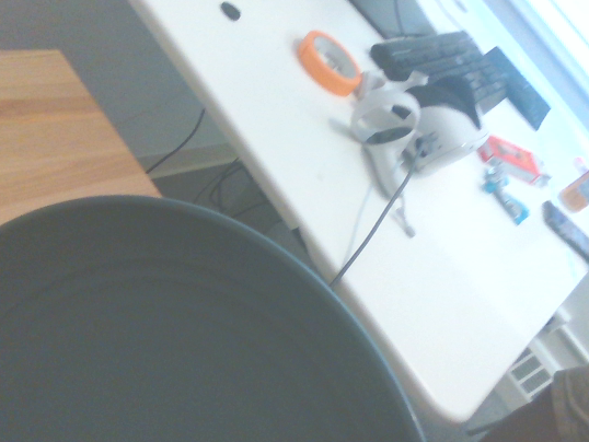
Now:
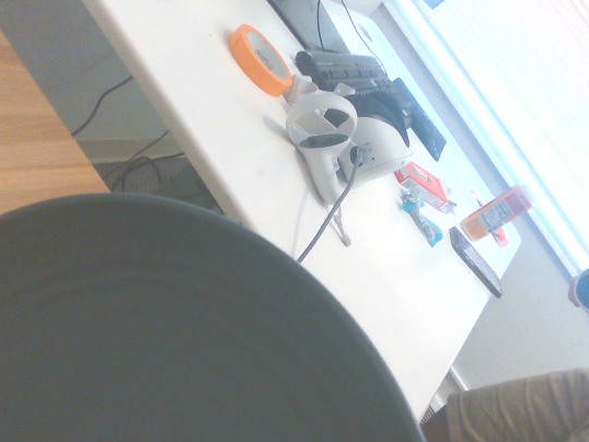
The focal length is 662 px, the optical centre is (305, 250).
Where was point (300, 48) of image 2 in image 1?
[377, 40]
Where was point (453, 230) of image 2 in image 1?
[547, 204]
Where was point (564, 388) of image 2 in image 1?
out of view
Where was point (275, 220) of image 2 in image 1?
[333, 221]
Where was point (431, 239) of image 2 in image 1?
[516, 217]
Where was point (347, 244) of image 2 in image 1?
[411, 235]
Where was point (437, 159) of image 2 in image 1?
[536, 128]
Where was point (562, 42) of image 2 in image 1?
out of view
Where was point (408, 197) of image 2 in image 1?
[491, 177]
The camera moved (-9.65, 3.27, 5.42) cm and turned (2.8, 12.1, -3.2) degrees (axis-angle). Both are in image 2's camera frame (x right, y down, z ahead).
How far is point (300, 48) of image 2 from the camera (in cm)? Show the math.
Same point in image 1: (377, 40)
Lens distortion: small
Without the rotation = (377, 40) rotated by (-2.8, -12.1, 3.2) degrees = (247, 76)
Shift in x = 247 - 300 = -53 px
Pixels from centre = 247 - 305 = -58 px
Depth = (focal length × move right - pixels from centre × move ahead) / shift = (662 × (-9.65) - (-58) × 5.42) / (-53) = (-6388.3 - (-314.36)) / (-53) = -6073.94 / (-53) = 114.6 cm
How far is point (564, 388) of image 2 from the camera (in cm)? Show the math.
Same point in image 1: out of view, so can't triangulate
Depth by eye ≈ 123.2 cm
